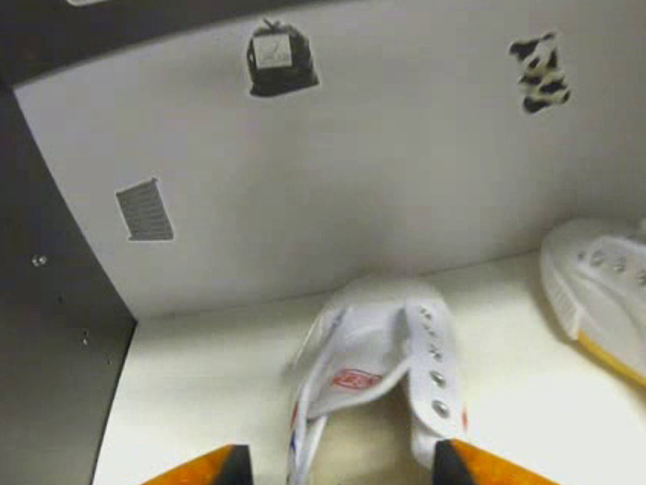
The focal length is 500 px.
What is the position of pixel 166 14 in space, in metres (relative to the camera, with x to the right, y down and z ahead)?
(-0.078, -0.126, 0.206)

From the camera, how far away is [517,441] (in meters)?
0.214

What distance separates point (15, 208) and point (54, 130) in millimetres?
61

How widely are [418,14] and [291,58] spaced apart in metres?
0.067

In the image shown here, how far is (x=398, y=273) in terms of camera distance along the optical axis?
312 mm

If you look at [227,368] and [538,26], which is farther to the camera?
[227,368]

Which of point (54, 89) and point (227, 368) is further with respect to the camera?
point (227, 368)

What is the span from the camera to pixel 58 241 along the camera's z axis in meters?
0.246

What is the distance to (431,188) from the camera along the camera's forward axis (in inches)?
10.78

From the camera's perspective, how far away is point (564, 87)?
0.759 feet

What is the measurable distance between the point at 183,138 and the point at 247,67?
5.7 cm

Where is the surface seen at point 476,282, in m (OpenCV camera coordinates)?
(0.101, 0.031, 0.309)

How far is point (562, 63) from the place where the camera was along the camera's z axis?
22.2 cm

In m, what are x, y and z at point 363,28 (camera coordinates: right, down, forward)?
(0.019, -0.117, 0.215)

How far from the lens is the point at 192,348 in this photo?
305 millimetres

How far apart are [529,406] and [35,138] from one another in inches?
12.63

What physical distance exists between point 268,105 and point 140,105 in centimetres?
6.9

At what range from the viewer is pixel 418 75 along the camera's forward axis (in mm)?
230

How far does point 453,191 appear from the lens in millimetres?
275

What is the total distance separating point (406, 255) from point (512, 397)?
120 mm

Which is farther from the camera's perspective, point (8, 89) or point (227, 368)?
point (227, 368)
